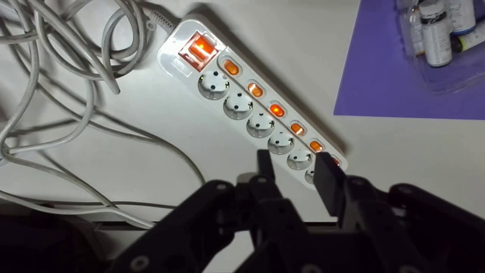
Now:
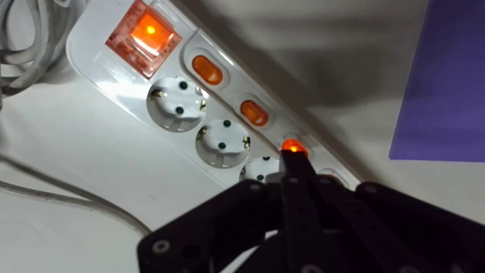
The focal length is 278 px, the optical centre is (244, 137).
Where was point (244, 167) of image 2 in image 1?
[249, 119]
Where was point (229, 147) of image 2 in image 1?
[240, 107]
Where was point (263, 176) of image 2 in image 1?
[259, 125]
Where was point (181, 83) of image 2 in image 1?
[214, 72]
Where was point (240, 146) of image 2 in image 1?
[246, 107]
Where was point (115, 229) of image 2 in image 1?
[167, 157]
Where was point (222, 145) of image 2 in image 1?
[236, 107]
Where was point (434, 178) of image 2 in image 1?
[361, 126]
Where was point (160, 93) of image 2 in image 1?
[202, 77]
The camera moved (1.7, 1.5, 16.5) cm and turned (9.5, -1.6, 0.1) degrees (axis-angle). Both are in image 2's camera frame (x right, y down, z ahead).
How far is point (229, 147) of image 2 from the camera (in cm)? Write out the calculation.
In image 1: (240, 107)
Lens distortion: small
Without the rotation = (240, 107) rotated by (-9.5, 1.6, -0.1) degrees = (248, 153)
Disparity in x = 248 - 229 = 19 px
Pixels from centre = 248 - 244 = 4 px
Depth = (focal length * move right - pixels from centre * move ahead) / disparity = (278 * 1.7 - 4 * 16.5) / 19 = (472.6 - 66) / 19 = 406.6 / 19 = 21.4 cm
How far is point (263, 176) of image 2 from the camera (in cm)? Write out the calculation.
In image 1: (259, 125)
Lens distortion: small
Without the rotation = (259, 125) rotated by (-9.5, 1.6, -0.1) degrees = (267, 171)
Disparity in y = 171 - 176 = -5 px, too small to triangulate
Estimated depth: about 22.6 cm
